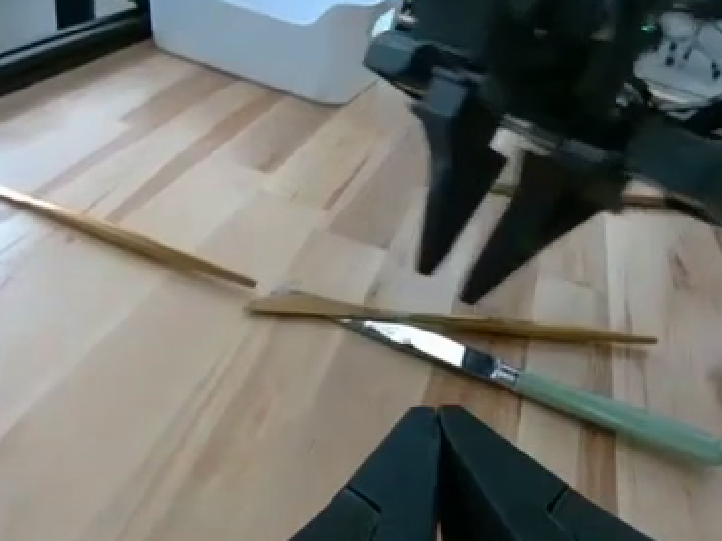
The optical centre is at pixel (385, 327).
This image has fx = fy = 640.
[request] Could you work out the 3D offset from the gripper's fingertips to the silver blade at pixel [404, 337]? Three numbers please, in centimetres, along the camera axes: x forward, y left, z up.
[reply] 20.0, 0.0, 1.4
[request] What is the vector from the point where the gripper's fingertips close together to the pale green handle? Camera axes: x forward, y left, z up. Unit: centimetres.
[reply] 17.6, -12.5, -3.2
